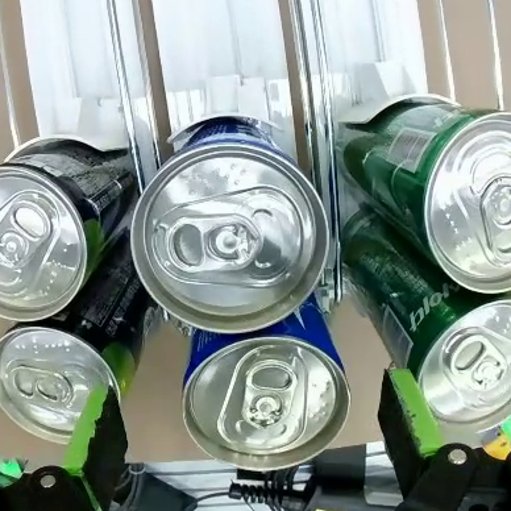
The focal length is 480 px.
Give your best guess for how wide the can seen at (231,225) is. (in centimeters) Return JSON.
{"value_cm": 5.1}
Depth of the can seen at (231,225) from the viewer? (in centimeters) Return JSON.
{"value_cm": 12.3}
